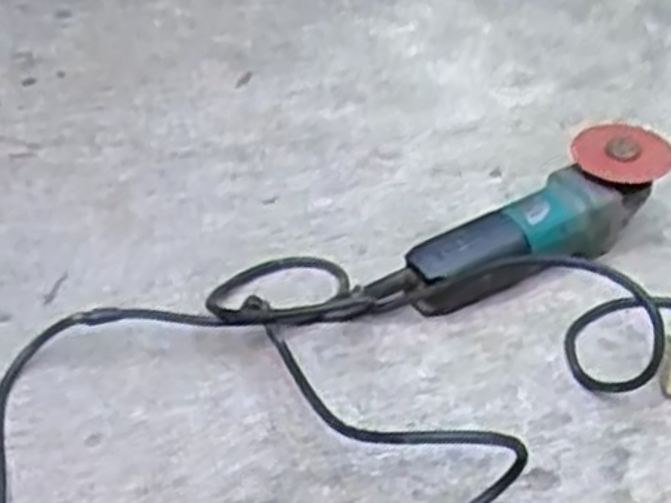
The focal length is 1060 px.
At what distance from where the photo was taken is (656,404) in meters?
0.834

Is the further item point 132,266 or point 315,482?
point 132,266

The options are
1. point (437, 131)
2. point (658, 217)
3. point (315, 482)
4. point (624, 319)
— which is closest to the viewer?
point (315, 482)

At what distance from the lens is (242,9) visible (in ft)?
4.510

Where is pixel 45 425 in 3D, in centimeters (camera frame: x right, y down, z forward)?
(-21.6, 13.0, 78.6)

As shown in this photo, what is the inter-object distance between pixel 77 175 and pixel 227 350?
1.010 feet

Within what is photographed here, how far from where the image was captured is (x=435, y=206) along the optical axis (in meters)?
1.051

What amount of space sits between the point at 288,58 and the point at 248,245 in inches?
15.26

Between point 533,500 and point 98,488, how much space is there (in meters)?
0.307

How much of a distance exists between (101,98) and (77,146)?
0.321 ft

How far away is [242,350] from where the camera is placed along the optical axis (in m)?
0.856

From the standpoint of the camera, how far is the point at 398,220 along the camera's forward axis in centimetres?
103.0

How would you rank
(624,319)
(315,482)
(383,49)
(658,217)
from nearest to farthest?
(315,482)
(624,319)
(658,217)
(383,49)

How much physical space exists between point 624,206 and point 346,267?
0.851 feet

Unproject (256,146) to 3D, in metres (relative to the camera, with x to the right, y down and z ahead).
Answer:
(-0.084, -0.111, 1.127)

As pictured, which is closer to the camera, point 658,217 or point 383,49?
point 658,217

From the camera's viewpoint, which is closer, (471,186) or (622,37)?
(471,186)

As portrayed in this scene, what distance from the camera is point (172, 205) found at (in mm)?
1019

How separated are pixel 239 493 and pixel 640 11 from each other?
1026mm

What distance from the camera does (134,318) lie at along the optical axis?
845 millimetres

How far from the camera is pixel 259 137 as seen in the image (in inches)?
44.82

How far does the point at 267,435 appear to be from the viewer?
0.789m

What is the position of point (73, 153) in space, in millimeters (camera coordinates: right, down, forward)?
(-270, -101, 1098)
